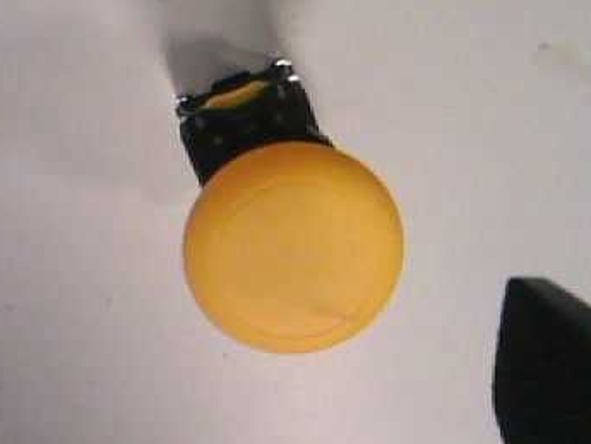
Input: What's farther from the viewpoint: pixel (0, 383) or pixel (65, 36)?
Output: That's pixel (0, 383).
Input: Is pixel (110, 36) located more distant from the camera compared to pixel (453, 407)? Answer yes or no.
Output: No.
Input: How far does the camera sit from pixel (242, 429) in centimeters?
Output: That's 24 cm.
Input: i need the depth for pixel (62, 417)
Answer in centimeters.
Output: 24 cm.
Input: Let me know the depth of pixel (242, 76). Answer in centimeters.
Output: 21 cm or so.
